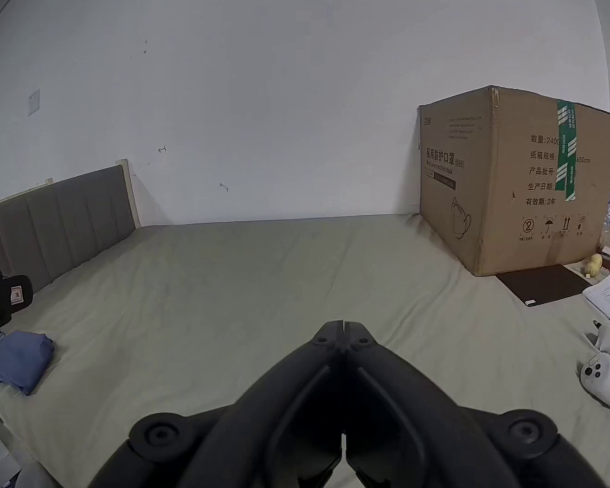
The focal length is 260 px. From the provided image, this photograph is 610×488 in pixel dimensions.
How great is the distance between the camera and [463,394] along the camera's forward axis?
1.039 ft

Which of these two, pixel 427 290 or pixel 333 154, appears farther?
pixel 333 154

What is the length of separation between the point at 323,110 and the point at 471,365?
106.5cm

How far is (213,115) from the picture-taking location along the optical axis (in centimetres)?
109.9

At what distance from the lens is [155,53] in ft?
3.235

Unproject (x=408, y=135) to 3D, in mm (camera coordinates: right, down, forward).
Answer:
(455, -480, 1038)

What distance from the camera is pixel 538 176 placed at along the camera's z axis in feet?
1.550

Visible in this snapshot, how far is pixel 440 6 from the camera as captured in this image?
74.7 cm

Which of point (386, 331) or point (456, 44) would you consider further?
point (456, 44)

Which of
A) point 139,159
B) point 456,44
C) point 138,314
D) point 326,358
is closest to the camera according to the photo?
point 326,358

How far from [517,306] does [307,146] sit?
99.5 centimetres

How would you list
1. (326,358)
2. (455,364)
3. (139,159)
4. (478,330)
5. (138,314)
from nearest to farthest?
1. (326,358)
2. (455,364)
3. (478,330)
4. (138,314)
5. (139,159)

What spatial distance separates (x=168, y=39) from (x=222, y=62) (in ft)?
1.223

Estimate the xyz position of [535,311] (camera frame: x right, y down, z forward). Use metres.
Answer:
(0.505, 0.170, 0.428)

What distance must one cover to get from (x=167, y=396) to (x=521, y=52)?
70.64 inches

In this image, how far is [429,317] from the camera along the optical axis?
1.631 feet

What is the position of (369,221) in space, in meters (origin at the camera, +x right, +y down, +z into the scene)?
(0.271, -0.093, 1.087)

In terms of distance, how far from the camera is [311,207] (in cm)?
122.0

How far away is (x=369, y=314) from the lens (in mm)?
540

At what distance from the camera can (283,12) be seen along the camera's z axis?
869 millimetres

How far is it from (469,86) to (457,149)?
0.567 m

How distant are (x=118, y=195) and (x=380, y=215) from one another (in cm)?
133.5
